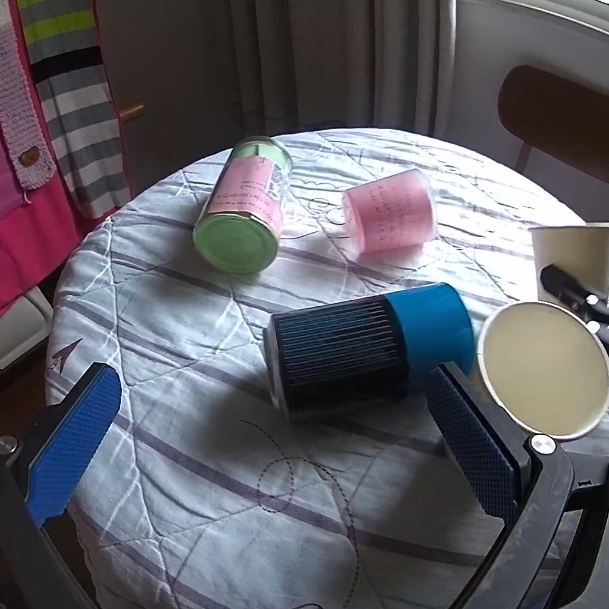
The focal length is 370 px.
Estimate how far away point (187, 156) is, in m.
1.32
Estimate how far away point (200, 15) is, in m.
1.09
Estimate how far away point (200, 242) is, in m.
0.28
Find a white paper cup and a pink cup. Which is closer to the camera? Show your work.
White paper cup: at (544, 366), depth ≈ 12.6 cm
Pink cup: at (391, 212), depth ≈ 27.4 cm
Compare the depths: 12.6 < 27.4
Closer to the camera: white paper cup
